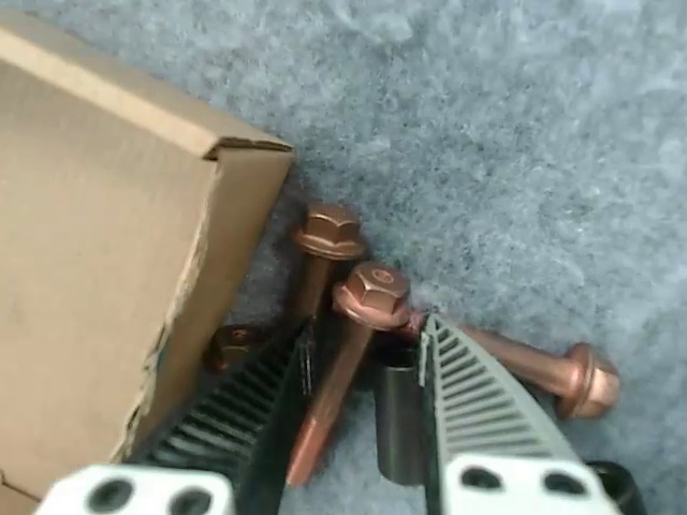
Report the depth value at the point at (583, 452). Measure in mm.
Depth: 137 mm.
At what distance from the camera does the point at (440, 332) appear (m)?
Roughly 0.116 m.
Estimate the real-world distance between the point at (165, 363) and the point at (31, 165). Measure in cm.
I get 8.5 cm.
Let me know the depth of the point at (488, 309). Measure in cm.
The point at (488, 309) sits about 13.3 cm away.
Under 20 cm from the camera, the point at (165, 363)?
Yes.
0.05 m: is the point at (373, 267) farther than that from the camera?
Yes.
